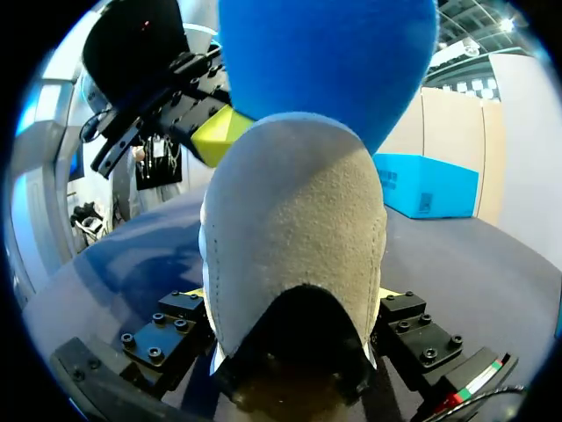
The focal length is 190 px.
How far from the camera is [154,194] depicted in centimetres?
99.1

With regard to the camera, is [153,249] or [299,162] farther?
[153,249]

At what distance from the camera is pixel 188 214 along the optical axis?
348 mm

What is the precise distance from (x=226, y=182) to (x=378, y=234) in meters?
0.060

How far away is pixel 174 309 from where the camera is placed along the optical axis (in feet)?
0.206

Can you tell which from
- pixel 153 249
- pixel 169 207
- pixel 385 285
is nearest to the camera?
pixel 385 285

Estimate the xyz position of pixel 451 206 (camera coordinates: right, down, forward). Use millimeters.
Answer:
(415, -27, 351)

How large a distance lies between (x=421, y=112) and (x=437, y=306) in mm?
2298

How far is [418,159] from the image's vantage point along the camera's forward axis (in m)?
0.313

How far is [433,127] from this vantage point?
1455 mm

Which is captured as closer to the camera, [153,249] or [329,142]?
[329,142]

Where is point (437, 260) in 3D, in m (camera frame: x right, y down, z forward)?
(0.195, 0.060, 0.188)

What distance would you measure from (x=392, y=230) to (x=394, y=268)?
126 mm

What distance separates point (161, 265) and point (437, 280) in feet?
1.046

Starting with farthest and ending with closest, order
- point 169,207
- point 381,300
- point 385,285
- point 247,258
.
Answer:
point 169,207, point 385,285, point 381,300, point 247,258

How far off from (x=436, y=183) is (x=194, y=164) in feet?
6.157

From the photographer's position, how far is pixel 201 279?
0.530 feet

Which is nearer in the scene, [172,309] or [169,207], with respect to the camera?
[172,309]

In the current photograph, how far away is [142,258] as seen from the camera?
0.177 m

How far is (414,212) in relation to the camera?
1.137 ft

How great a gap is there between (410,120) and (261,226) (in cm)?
226.6

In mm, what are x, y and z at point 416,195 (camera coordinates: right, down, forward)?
(269, -45, 336)

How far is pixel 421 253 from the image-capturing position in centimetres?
21.0
